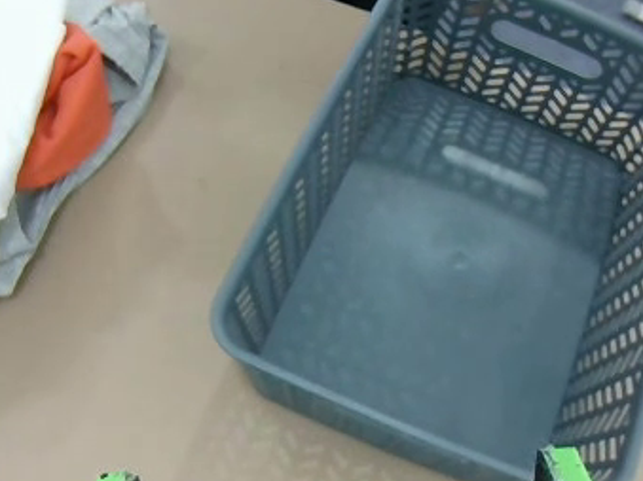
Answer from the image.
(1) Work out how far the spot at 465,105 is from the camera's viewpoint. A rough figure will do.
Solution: about 0.53 meters
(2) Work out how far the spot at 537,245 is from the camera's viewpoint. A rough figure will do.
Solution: about 0.48 meters
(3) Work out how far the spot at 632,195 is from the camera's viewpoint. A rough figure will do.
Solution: about 0.48 meters
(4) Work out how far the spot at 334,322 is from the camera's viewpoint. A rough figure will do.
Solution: about 0.45 meters
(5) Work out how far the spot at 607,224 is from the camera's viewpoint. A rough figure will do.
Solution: about 0.49 meters
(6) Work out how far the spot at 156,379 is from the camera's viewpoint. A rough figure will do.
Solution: about 0.43 meters
